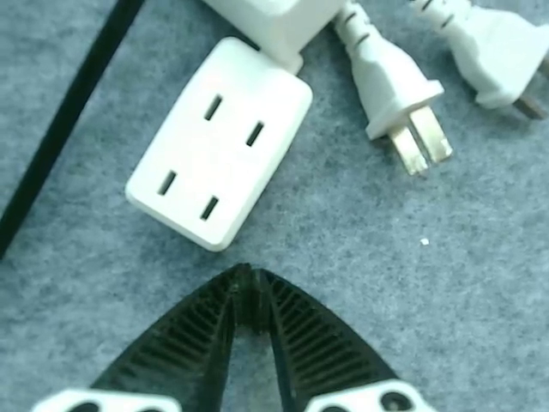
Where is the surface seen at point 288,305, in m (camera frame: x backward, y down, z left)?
(-0.104, 0.027, -0.001)

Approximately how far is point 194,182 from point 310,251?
43mm

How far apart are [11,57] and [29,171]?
33 mm

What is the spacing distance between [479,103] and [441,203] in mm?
33

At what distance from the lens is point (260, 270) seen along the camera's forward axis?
11.8 cm

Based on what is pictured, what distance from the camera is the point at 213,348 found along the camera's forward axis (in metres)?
0.090

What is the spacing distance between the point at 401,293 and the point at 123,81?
106mm

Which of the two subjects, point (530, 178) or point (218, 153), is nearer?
point (218, 153)

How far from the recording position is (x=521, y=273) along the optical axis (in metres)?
0.124

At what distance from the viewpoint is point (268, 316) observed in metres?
0.109

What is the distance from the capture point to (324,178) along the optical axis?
11.9 centimetres

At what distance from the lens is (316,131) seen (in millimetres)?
118

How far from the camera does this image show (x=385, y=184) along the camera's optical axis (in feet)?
0.394

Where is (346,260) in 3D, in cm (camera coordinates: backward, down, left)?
(-12.1, 1.7, -1.9)

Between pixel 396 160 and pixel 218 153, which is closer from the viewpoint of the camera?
pixel 218 153

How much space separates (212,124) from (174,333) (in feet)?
0.171

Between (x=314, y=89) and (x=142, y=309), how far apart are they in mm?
85

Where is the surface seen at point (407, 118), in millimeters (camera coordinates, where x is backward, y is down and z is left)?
(-106, -24, -33)

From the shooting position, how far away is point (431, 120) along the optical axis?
10.4cm

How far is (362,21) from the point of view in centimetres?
10.8
